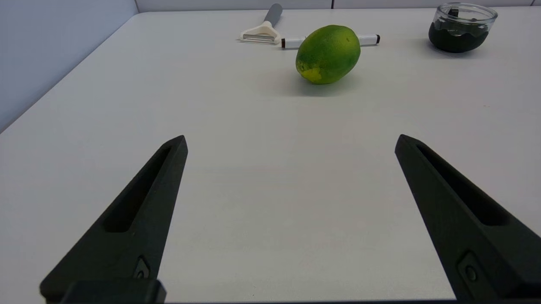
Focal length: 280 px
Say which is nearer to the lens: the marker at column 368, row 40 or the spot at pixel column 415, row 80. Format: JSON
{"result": "spot at pixel column 415, row 80"}
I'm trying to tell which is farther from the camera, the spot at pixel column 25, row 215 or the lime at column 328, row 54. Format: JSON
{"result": "lime at column 328, row 54"}
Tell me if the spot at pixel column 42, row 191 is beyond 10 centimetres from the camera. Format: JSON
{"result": true}
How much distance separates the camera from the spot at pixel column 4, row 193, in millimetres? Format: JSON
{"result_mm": 233}
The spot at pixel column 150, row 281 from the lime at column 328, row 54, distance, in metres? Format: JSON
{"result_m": 0.293}
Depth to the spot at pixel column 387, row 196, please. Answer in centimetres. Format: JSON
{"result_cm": 21.5}
